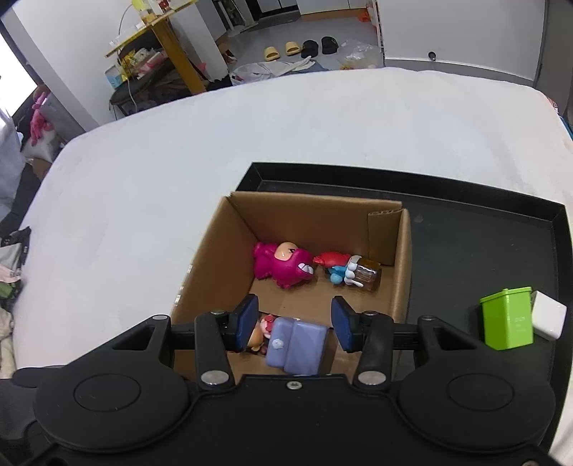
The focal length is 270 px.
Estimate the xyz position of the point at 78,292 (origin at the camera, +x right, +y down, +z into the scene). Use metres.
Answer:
(-0.419, 0.106, 0.382)

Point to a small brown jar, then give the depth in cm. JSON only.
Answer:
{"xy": [369, 276], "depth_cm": 22.5}

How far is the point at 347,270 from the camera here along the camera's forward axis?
0.753ft

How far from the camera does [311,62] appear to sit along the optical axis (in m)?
1.367

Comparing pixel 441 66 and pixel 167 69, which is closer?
pixel 441 66

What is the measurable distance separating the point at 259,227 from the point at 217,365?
19.9 cm

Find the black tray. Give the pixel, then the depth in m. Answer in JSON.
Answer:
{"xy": [466, 251], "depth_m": 0.238}

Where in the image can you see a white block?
[548,319]

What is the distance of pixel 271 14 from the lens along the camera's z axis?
7.318ft

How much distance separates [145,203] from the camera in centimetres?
42.8

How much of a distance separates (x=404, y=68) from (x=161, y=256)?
142.4 cm

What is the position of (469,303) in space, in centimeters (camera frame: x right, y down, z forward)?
(16.8, 6.3, 21.3)

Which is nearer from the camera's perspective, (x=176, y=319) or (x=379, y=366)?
(x=379, y=366)

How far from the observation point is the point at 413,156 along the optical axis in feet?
1.045

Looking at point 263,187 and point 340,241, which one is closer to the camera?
point 340,241

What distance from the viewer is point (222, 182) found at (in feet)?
1.273

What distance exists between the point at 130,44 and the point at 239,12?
1755 mm

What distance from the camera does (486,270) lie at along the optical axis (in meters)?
0.222

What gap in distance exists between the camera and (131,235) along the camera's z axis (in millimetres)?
397

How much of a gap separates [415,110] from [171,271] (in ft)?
1.424

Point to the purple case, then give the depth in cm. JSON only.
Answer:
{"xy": [297, 346], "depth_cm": 19.5}
